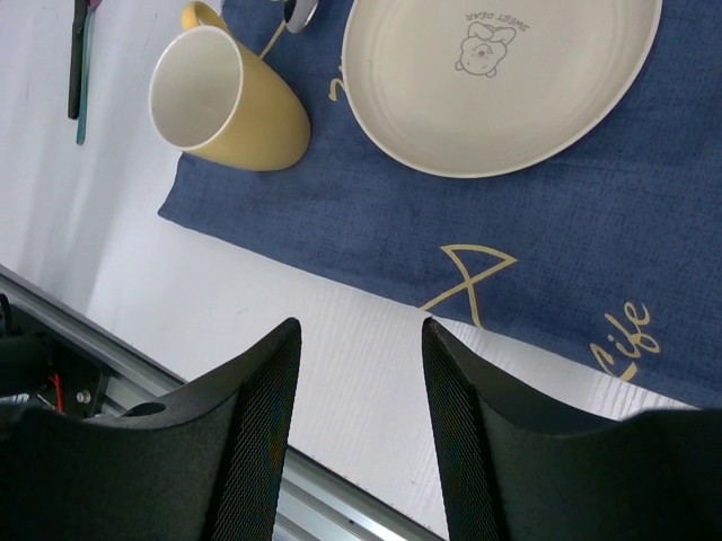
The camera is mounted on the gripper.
As for the white dinner table @ (169, 271) and the dark blue cloth @ (564, 227), the farther away is the white dinner table.
In the comparison between the surface at (270, 114) and the surface at (103, 388), the closer to the camera is the surface at (270, 114).
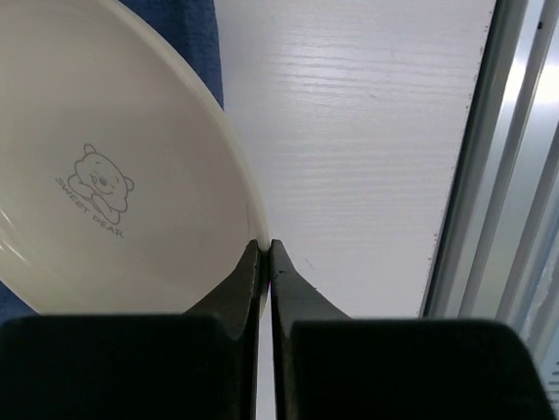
As for the surface at (140, 234) and the white table @ (355, 112), the farther away is the white table @ (355, 112).
In the comparison between the cream plate @ (82, 161) and the silver frame rail @ (526, 141), the closer to the camera is the cream plate.
